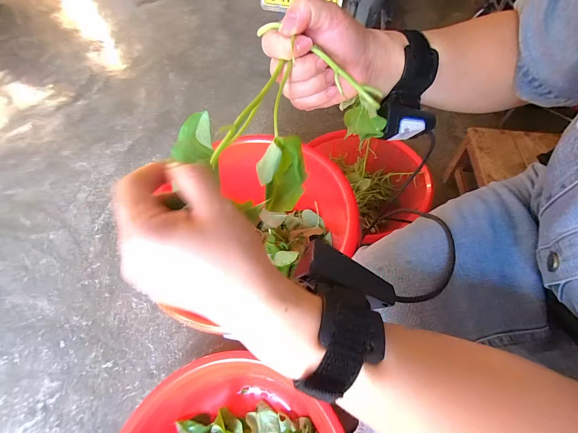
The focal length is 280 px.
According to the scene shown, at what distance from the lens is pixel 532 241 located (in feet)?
0.920

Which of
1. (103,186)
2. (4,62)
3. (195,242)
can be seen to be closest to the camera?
(195,242)

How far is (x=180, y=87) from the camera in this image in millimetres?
1212

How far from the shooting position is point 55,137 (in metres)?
1.109

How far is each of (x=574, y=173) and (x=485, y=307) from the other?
0.125 m

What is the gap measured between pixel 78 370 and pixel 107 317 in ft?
0.404

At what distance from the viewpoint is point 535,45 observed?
24.4cm

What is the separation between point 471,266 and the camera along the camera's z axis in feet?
0.850

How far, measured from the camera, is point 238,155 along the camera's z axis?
534mm

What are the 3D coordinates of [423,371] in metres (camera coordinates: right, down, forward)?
(0.069, 0.080, 0.142)

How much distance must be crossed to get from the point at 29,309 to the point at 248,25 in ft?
4.971

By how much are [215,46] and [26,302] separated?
130.8cm

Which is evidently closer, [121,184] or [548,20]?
[121,184]

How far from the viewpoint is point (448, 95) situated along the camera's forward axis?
295mm

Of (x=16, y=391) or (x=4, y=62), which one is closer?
(x=16, y=391)

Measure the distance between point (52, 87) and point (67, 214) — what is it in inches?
38.94

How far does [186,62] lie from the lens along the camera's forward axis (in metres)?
1.318

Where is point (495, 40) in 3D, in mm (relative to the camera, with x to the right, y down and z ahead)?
(209, -179, 281)

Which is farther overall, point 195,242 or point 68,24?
point 68,24

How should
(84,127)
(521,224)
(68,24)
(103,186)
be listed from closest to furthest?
(521,224)
(103,186)
(84,127)
(68,24)

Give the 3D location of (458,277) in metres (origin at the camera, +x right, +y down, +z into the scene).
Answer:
(0.154, 0.055, 0.251)

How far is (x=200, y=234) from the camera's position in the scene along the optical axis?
0.477 ft

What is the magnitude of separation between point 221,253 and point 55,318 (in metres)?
0.845
